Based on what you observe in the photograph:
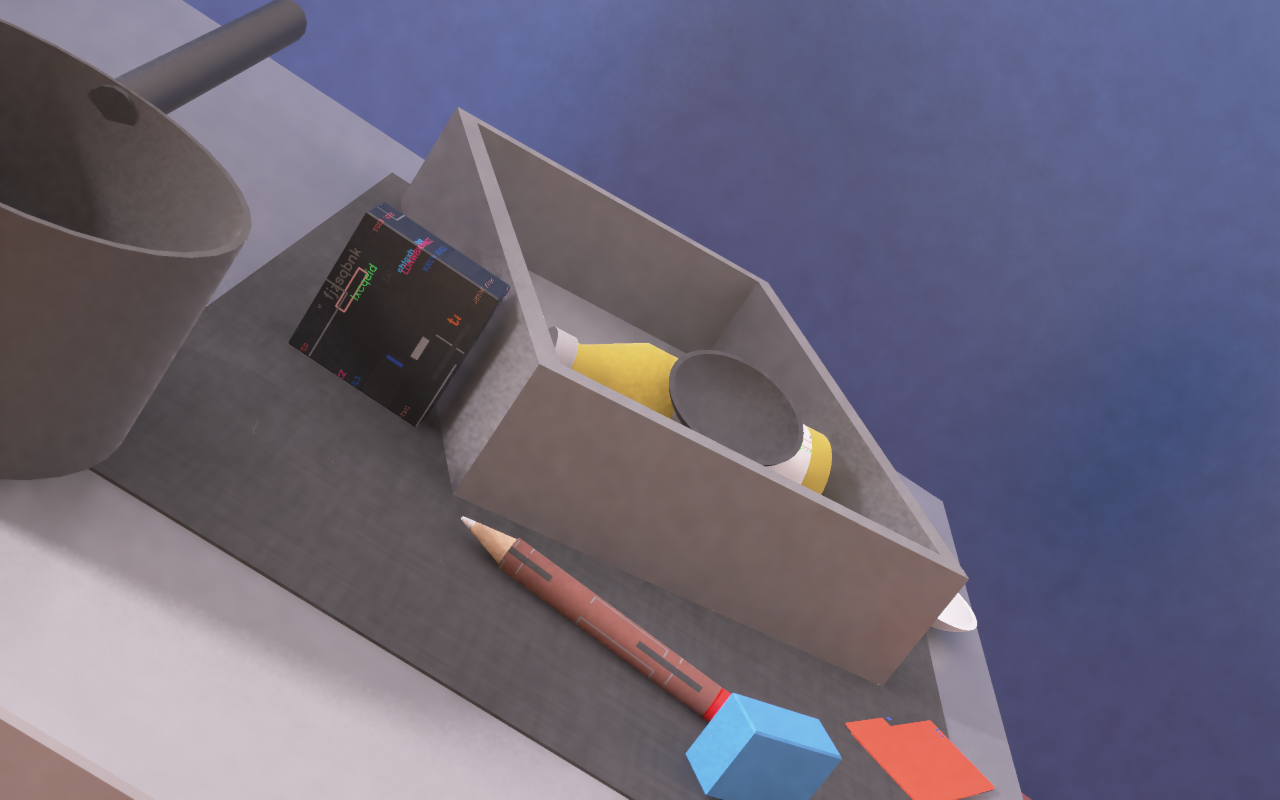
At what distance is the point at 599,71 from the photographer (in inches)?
123.43

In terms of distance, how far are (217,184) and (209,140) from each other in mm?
346

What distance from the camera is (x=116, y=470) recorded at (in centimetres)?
55.4

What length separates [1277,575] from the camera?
10.448 ft

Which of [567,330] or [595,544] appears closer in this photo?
[595,544]

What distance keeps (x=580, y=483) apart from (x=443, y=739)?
19.6cm

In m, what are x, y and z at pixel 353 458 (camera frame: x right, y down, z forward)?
(-0.125, 0.026, 0.671)

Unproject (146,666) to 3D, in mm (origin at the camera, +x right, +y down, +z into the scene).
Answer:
(-153, 82, 475)

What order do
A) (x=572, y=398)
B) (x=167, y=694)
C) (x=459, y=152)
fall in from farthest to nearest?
(x=459, y=152), (x=572, y=398), (x=167, y=694)

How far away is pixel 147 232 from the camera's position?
606 mm

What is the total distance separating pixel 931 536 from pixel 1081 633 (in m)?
2.632

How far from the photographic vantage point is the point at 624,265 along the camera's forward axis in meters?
1.067

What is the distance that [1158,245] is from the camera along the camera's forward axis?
3.053 m

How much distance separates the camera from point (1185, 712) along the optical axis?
329.1cm

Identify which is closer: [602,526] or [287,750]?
[287,750]

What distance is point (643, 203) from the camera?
125.61 inches

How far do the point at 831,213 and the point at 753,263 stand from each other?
19.0 cm
